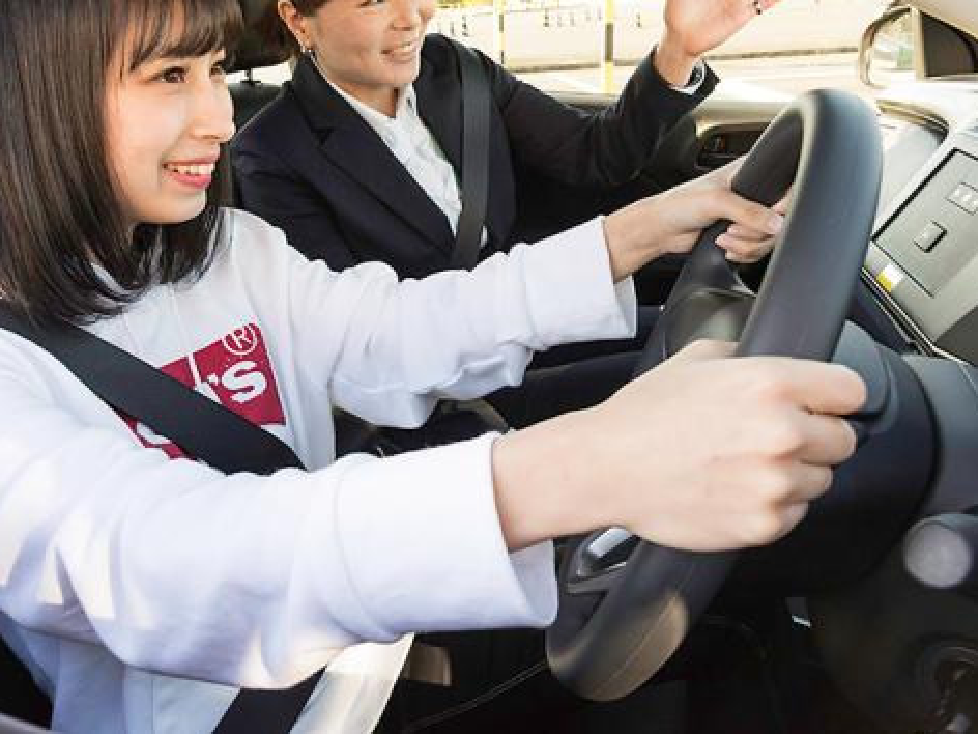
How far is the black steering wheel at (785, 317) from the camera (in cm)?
63.2
